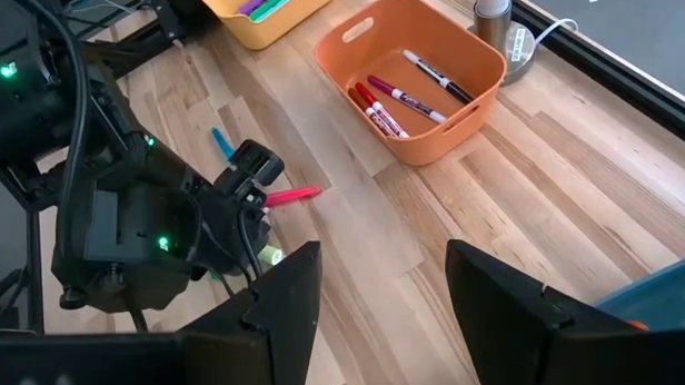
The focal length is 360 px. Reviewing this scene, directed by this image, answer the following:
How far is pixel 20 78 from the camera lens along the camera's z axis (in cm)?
20.1

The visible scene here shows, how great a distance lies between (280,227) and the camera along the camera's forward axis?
43.4 centimetres

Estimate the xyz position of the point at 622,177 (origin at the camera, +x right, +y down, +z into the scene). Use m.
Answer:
(0.278, -0.015, 0.347)

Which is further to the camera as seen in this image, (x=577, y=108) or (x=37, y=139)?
(x=577, y=108)

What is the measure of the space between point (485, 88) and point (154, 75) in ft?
1.846

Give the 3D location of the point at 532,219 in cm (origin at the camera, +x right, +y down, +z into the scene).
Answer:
(19.0, 2.7, 35.5)

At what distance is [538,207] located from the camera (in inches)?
14.09

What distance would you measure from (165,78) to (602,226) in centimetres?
67.3

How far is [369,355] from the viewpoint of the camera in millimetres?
343

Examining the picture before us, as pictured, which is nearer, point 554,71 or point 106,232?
point 106,232

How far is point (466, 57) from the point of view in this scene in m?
0.405

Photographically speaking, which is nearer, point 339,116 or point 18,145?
point 18,145

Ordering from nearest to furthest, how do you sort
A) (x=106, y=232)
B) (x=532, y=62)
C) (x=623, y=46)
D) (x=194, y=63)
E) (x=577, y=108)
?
(x=106, y=232) → (x=577, y=108) → (x=532, y=62) → (x=194, y=63) → (x=623, y=46)

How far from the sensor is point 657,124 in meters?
0.359

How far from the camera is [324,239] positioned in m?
0.410

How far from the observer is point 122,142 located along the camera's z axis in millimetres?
225

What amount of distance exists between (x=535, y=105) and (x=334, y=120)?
0.808 feet

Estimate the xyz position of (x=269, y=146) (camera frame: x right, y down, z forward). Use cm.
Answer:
(-9.9, -6.3, 49.6)

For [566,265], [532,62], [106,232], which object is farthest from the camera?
[532,62]

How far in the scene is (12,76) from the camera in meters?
0.200

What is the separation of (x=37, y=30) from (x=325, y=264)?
297 mm

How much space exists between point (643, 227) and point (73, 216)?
0.443 metres

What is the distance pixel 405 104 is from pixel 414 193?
0.123 meters
